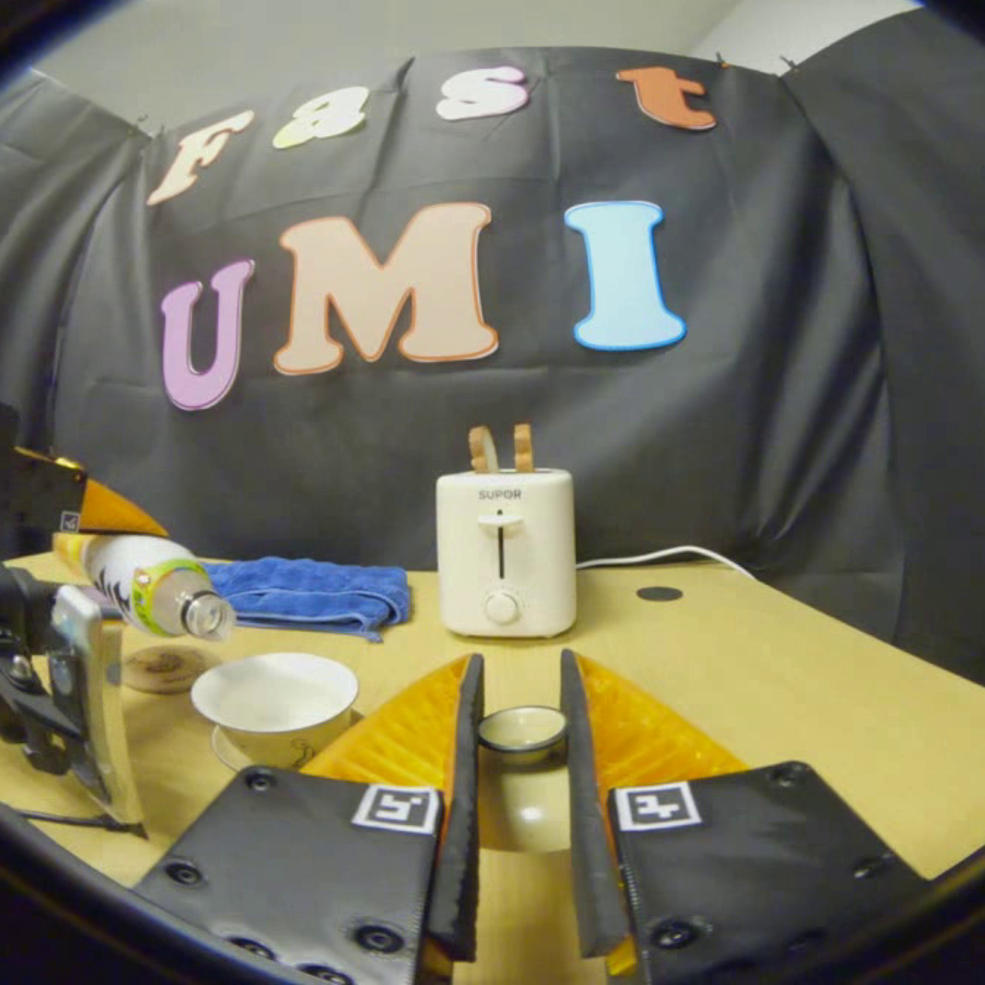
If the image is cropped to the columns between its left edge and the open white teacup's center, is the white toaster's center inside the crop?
No.
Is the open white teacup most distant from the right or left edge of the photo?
Right.
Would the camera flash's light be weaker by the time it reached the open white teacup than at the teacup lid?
Yes.
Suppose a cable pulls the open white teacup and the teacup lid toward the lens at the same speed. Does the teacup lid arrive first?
Yes.
